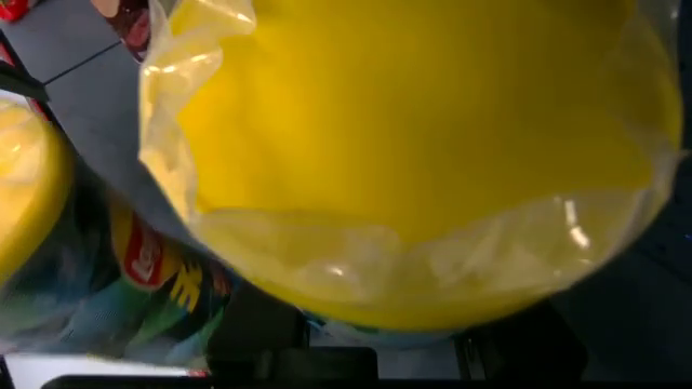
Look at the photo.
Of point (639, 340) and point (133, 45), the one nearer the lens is point (639, 340).
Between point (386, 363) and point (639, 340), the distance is 171 mm.
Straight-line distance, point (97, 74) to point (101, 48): 55 mm.
